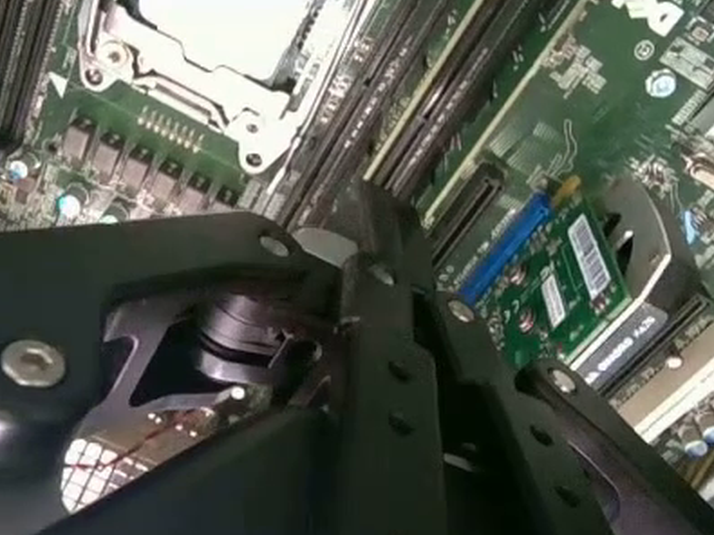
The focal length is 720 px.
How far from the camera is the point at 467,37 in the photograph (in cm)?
20.3

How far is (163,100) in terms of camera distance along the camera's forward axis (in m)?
0.219

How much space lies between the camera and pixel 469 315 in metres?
0.136

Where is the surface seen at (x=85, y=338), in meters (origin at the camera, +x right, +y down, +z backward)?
(-0.030, 0.008, -0.078)

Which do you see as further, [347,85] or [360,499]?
[347,85]

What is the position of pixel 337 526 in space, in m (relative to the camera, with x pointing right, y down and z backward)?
(-0.002, 0.024, -0.067)

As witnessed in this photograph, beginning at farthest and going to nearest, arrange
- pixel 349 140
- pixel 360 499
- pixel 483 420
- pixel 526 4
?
1. pixel 349 140
2. pixel 526 4
3. pixel 483 420
4. pixel 360 499

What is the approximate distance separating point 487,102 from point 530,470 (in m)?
0.148

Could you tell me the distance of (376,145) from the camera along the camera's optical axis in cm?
22.5

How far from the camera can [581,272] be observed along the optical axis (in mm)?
190

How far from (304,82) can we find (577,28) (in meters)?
0.079

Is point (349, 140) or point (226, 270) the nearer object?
point (226, 270)

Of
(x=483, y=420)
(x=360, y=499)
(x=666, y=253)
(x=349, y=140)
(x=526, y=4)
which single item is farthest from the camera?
(x=349, y=140)

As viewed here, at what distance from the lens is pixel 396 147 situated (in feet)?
0.737

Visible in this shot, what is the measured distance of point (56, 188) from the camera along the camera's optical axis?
0.803 ft

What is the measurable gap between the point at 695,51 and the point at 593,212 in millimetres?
54

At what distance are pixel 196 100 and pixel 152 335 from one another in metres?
0.133

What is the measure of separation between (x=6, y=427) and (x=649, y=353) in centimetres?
23.7

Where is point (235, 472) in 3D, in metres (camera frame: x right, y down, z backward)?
(-0.013, 0.022, -0.077)

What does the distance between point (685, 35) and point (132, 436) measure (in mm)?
229

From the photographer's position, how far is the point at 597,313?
0.175 metres

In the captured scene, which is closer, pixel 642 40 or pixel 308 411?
pixel 308 411

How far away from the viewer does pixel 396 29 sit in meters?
0.205
